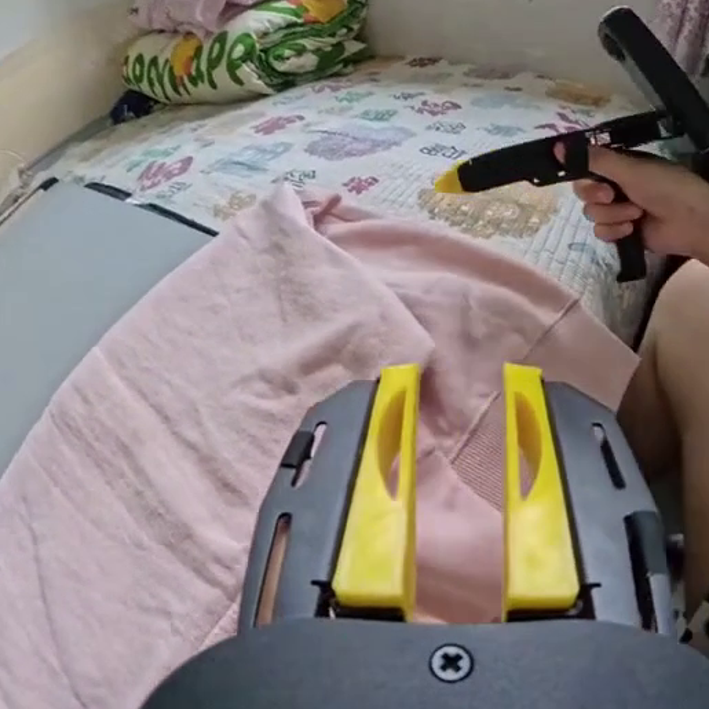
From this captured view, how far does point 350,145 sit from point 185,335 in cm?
60.2

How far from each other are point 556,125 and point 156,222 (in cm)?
89.8

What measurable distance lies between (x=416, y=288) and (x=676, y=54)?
1.132m

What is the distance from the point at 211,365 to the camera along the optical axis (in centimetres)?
36.4

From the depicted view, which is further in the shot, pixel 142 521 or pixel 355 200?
pixel 355 200

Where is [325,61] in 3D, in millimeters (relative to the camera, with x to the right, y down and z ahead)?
(-200, -1235, 1405)

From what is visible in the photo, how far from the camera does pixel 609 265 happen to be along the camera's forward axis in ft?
1.409

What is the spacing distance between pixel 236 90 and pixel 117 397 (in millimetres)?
1432

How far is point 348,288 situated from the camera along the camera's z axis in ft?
1.219

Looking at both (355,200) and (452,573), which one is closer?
(452,573)

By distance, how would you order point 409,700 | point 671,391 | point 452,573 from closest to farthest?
point 409,700 < point 452,573 < point 671,391

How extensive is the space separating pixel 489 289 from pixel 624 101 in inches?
45.23

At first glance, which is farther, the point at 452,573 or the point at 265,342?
the point at 265,342

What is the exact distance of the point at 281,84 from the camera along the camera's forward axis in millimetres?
1356

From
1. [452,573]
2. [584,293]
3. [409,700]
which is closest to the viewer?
[409,700]

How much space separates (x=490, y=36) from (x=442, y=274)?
1.437 metres

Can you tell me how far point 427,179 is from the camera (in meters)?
0.619

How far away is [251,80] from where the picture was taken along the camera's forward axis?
1.274m

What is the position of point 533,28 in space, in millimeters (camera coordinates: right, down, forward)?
(567, -1230, 1025)

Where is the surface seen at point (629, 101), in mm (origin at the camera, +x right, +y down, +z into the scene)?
(842, -863, 886)

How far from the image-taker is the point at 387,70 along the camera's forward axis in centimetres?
134.6

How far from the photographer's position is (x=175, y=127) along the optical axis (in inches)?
51.70

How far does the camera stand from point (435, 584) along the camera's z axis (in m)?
0.223
